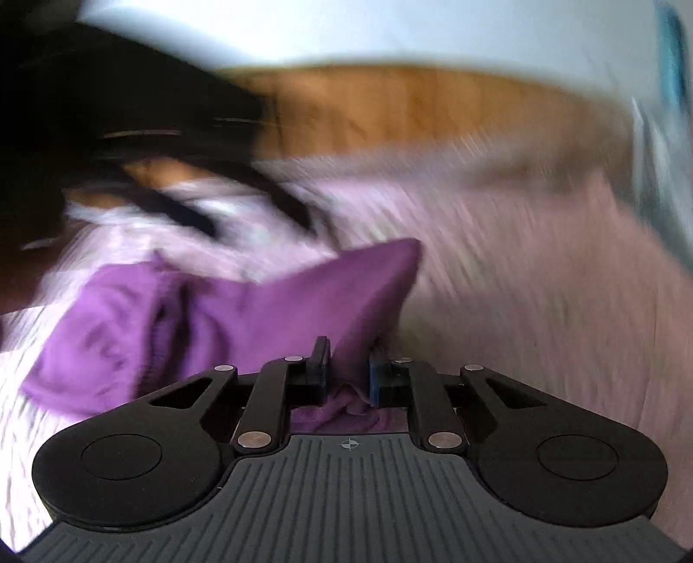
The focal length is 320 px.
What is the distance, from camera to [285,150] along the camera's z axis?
1.638 ft

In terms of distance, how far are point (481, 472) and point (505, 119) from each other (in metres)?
0.573

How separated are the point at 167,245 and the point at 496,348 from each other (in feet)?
1.497

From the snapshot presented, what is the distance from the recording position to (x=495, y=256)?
39.5 cm

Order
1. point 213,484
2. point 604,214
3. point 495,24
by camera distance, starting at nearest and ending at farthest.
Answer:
point 213,484, point 495,24, point 604,214

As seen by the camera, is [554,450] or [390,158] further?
[390,158]

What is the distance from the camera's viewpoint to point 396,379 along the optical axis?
0.095 meters

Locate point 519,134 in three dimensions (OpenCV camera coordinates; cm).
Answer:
(29.3, -26.1, 48.3)

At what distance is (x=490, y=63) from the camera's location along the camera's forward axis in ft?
1.350

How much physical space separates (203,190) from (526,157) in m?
0.571

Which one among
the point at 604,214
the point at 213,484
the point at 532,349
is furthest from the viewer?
the point at 604,214

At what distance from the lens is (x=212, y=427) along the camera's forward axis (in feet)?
0.217

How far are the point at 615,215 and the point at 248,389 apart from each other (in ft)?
2.233

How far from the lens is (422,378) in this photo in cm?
8.6

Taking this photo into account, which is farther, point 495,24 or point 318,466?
point 495,24

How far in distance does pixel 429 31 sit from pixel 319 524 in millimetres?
559

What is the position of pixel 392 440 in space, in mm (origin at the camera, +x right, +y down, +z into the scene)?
(8, 31, 60)

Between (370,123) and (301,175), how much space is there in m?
0.141

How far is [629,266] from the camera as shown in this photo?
364 millimetres

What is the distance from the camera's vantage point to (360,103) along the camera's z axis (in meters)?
0.456

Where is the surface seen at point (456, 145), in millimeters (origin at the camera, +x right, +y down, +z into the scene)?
(173, -229, 498)

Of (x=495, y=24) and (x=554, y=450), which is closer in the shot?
(x=554, y=450)

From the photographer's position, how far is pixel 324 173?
1.693 ft
